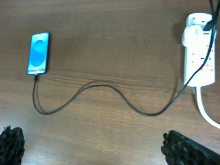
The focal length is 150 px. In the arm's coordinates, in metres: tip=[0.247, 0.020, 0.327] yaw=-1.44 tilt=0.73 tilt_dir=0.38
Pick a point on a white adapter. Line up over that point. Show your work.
White adapter: at (196, 34)
Going straight down, the gripper lands at: (123, 126)
Offset right in the image ≈ 0.196 m
Offset up in the image ≈ 0.224 m
Image right, in the arm's axes = (cos(yaw), sin(yaw)) = (cos(-1.44), sin(-1.44)) = (0.130, -0.991)
Image up, in the arm's axes = (-sin(yaw), cos(yaw)) = (0.991, 0.130)
Move = offset right × image right + offset up × image up = 0.196 × (0.130, -0.991) + 0.224 × (0.991, 0.130) = (0.247, -0.165) m
Target = tip + move = (0.247, 0.020) + (0.247, -0.165) = (0.494, -0.145) m
Distance to move = √(0.247² + (-0.165)²) = 0.297 m
Lined up to begin with (within 0.02 m)? 0.297 ≥ 0.02, so no
